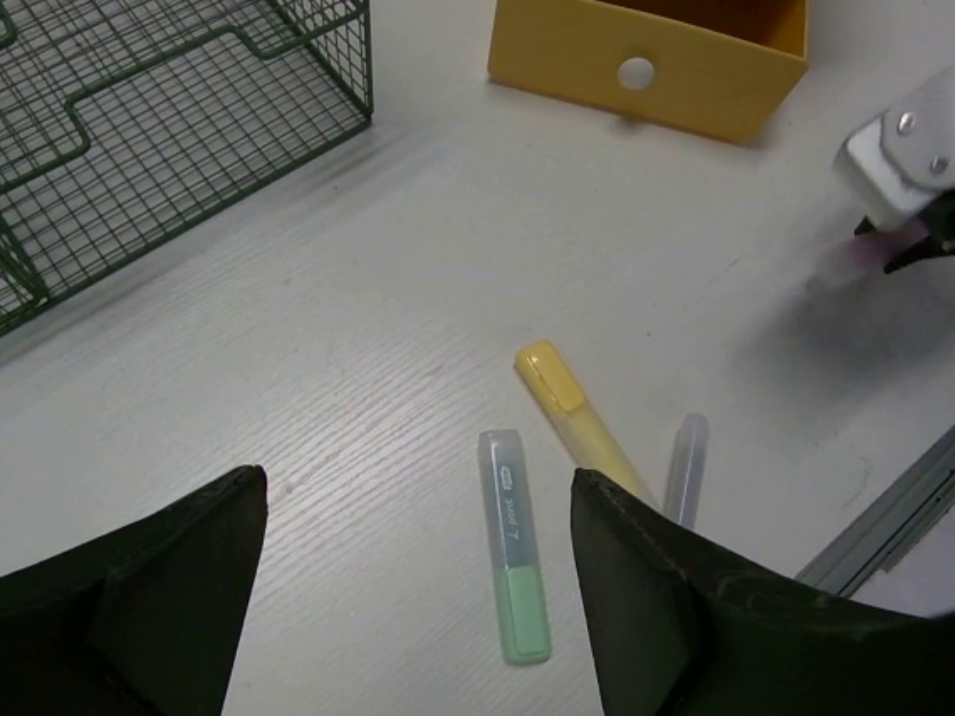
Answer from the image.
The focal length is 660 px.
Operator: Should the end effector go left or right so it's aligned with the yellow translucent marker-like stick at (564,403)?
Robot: For alignment with the yellow translucent marker-like stick at (564,403), the direction of travel is right.
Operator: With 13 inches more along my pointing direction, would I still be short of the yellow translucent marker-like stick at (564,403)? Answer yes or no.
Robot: no
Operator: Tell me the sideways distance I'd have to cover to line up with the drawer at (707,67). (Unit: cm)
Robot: Taken left-right from the claw, the drawer at (707,67) is located 16.3 centimeters right.
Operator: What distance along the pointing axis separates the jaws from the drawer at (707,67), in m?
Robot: Projected onto the approach axis, the distance from the fingertips to the drawer at (707,67) comes to 0.325 meters.
